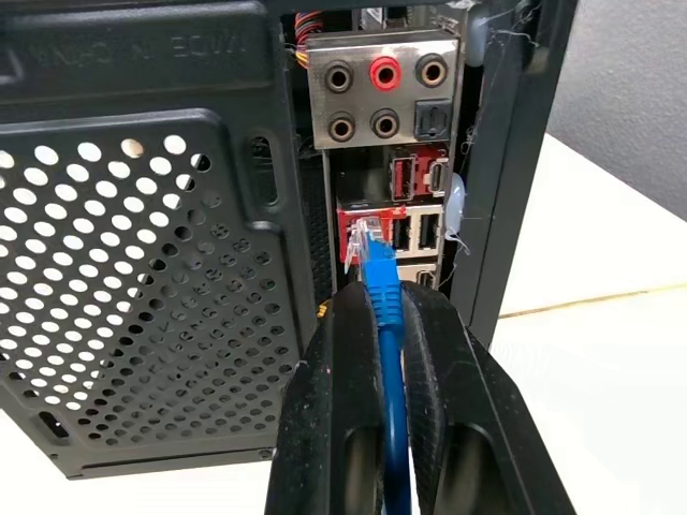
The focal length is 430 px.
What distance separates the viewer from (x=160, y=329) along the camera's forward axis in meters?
0.15

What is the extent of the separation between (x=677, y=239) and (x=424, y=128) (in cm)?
32.0

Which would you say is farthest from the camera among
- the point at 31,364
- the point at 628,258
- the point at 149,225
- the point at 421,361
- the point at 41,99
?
the point at 628,258

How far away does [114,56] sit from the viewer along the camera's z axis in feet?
0.31

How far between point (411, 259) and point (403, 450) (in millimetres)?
85

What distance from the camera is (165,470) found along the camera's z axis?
199 millimetres

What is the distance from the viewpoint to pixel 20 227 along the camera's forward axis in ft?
0.39

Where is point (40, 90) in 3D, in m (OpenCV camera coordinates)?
(-0.070, -0.039, 0.097)

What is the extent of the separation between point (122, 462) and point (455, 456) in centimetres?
18.7

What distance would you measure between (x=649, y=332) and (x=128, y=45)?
306mm

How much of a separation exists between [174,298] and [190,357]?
0.03 metres

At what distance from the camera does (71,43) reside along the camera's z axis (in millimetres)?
92

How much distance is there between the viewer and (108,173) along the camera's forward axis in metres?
0.11

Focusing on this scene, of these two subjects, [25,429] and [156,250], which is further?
[25,429]

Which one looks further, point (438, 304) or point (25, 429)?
point (25, 429)

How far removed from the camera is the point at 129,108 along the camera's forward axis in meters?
0.10

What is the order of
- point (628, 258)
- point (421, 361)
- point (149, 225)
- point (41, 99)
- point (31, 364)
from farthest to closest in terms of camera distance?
1. point (628, 258)
2. point (31, 364)
3. point (149, 225)
4. point (41, 99)
5. point (421, 361)

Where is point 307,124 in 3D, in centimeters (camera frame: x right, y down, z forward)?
(-0.9, -3.7, 11.8)

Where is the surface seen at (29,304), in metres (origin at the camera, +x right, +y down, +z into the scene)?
(-0.099, 0.015, 0.134)

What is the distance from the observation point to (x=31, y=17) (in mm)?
90

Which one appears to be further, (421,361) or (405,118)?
(405,118)

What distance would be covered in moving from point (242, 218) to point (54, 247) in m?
0.06

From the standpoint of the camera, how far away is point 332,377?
0.213 feet
